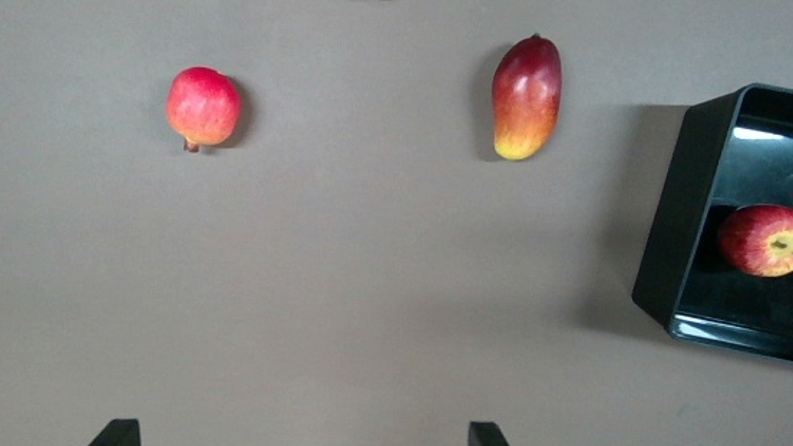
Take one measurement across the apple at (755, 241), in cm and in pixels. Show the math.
Real size ~ 7.0 cm
Edge pixels: (755, 205), (755, 276)
Apparent size = 276 - 205 = 71 px
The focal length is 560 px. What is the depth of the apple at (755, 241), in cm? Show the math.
Distance = focal length * real size / apparent size = 560 * 7.0 / 71 = 55.2 cm
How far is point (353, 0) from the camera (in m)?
0.593
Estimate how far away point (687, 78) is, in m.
0.580
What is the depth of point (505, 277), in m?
0.627
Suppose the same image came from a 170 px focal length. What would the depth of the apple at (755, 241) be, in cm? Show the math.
Distance = focal length * real size / apparent size = 170 * 7.0 / 71 = 16.8 cm
